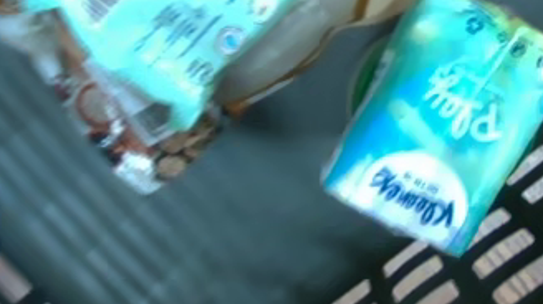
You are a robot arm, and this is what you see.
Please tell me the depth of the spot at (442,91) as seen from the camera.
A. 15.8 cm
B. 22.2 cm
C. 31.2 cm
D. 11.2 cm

A

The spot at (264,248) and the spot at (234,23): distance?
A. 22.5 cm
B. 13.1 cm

B

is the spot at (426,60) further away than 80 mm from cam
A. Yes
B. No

A

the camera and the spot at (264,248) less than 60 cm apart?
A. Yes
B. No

A

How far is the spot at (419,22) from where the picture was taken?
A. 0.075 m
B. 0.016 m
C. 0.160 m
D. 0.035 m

C

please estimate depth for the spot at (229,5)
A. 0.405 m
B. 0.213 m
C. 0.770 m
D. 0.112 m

B

